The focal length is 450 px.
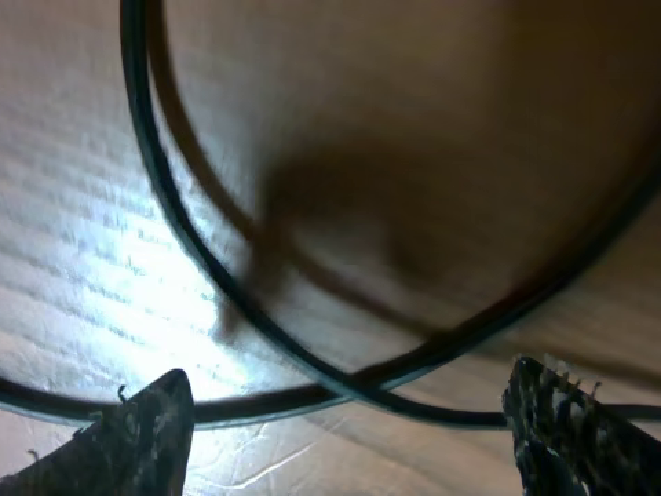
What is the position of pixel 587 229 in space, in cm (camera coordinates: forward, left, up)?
(10.5, -6.1, 0.4)

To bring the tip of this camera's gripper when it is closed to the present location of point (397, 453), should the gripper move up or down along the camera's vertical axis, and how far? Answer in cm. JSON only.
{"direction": "down", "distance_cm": 2.3}

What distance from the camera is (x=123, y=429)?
2.88 inches

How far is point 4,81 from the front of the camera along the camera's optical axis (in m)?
0.09

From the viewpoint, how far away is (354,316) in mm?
112

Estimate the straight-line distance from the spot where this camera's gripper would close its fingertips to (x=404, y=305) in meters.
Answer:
0.03

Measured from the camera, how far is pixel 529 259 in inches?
4.22

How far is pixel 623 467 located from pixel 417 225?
6.0cm

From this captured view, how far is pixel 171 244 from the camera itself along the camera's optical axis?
10.6cm

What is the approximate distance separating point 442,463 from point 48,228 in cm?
12.0

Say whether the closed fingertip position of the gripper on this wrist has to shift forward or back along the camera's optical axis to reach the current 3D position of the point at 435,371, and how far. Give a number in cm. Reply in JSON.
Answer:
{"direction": "forward", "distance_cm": 2.2}

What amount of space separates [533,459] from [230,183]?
0.09m

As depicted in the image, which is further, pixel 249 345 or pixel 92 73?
pixel 249 345

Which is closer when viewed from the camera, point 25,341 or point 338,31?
point 338,31

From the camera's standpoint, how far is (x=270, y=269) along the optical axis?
108mm

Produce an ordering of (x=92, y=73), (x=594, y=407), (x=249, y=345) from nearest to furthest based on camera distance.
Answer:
(x=594, y=407)
(x=92, y=73)
(x=249, y=345)

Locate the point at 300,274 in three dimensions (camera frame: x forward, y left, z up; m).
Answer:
(0.108, 0.007, -0.006)

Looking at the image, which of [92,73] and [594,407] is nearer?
[594,407]

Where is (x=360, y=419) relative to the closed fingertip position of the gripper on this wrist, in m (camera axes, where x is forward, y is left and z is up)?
(0.026, -0.006, -0.012)

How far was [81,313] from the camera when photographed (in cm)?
11.1

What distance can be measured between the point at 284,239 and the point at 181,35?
0.05 metres

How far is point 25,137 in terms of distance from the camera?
0.10 m

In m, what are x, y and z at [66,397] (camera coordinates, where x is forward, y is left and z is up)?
(0.119, 0.070, -0.040)

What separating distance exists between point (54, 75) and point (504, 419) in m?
0.14

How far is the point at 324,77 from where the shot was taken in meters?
0.09

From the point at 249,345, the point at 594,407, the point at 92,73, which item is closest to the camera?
the point at 594,407

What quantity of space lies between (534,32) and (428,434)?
103 millimetres
